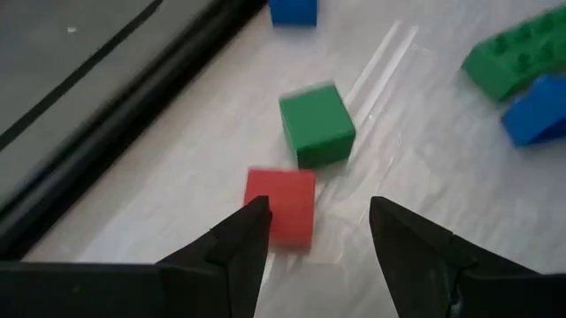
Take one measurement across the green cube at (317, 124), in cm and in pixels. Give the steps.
Physical size ~ 4.0 cm
Opposite edges: (306, 90), (330, 162)
Size in the image = sqrt((330 - 306)**2 + (162 - 90)**2) = 76 px
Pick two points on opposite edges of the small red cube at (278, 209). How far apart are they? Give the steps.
Physical size ~ 3.2 cm
Opposite edges: (277, 245), (280, 170)
Size in the image = sqrt((280 - 277)**2 + (245 - 170)**2) = 75 px
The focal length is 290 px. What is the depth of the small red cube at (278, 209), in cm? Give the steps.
Depth = focal length * physical size / size in the image = 290 * 3.2 / 75 = 12.4 cm
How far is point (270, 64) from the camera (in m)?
0.190
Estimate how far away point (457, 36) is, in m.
0.189
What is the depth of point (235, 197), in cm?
15.4
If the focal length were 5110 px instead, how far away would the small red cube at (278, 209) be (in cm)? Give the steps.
Depth = focal length * physical size / size in the image = 5110 * 3.2 / 75 = 218.0 cm
